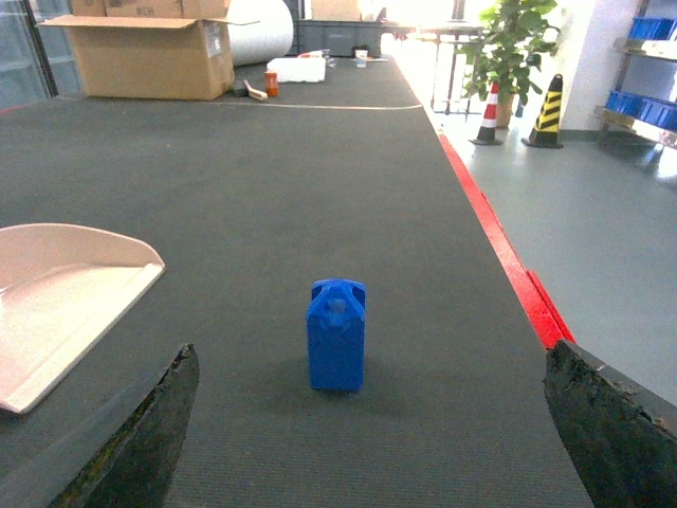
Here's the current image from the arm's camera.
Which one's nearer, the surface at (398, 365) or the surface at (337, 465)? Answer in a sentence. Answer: Between the surface at (398, 365) and the surface at (337, 465), the one that comes first in depth is the surface at (337, 465).
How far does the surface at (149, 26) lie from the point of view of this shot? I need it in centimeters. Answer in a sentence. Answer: The distance between the lens and the surface at (149, 26) is 120.8 cm.
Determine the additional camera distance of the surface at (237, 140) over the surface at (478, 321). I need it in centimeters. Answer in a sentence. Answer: The depth of the surface at (237, 140) exceeds that of the surface at (478, 321) by 57.8 cm.
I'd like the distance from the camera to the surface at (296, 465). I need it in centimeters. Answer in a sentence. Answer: The surface at (296, 465) appears at a camera distance of 29.6 cm.
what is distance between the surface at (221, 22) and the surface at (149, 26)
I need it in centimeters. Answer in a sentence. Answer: The distance from the surface at (221, 22) to the surface at (149, 26) is 27.8 cm.
